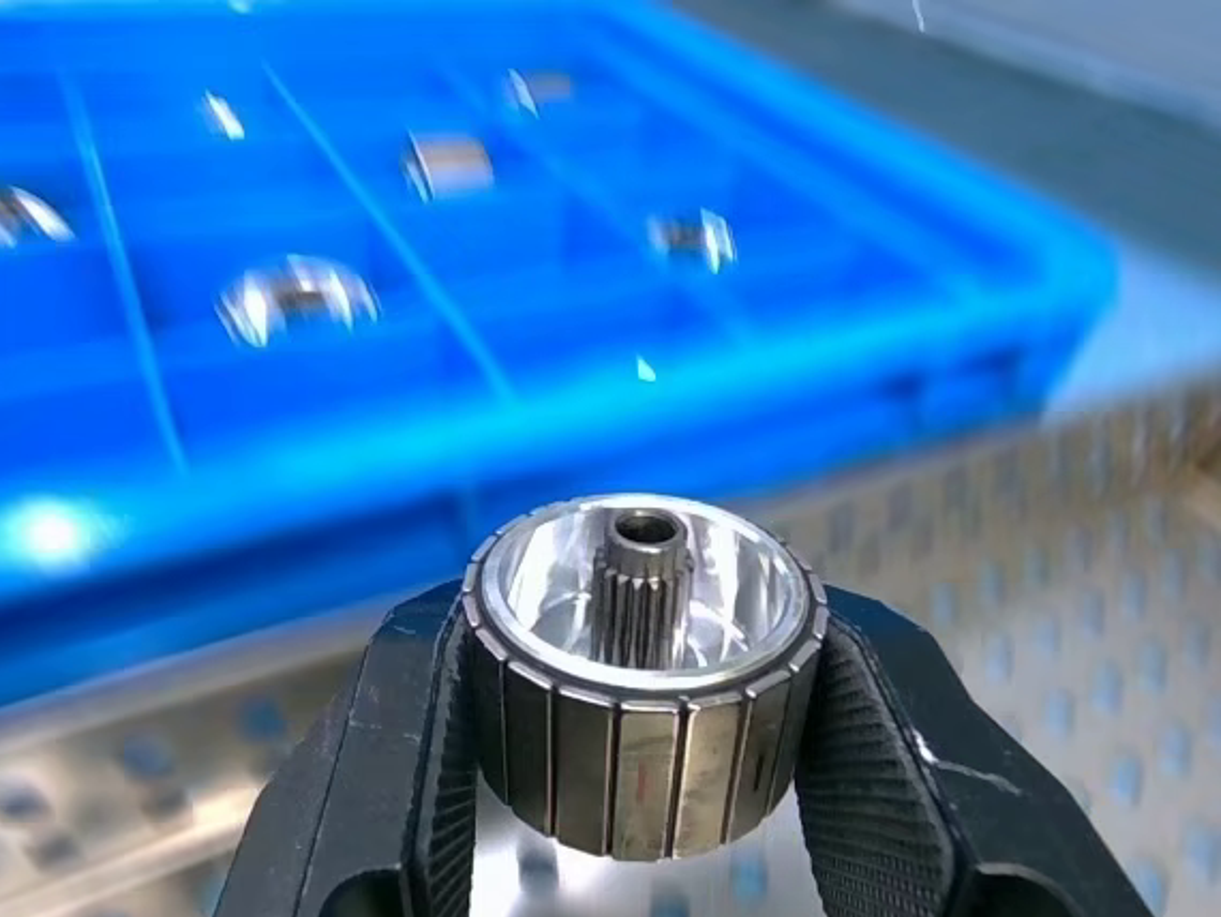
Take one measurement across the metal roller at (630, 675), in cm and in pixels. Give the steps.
Actual size: about 3.1 cm
Edges: (469, 643), (803, 710)
Size in pixels = sqrt((803 - 469)^2 + (710 - 643)^2) = 341 px
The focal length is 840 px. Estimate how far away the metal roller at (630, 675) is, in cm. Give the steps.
Distance = focal length * actual size / size in pixels = 840 * 3.1 / 341 = 7.6 cm
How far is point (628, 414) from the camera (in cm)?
13.4
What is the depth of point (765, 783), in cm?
7.8
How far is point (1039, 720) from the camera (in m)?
0.16
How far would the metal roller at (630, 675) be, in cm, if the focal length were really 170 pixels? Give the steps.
Distance = focal length * actual size / size in pixels = 170 * 3.1 / 341 = 1.5 cm
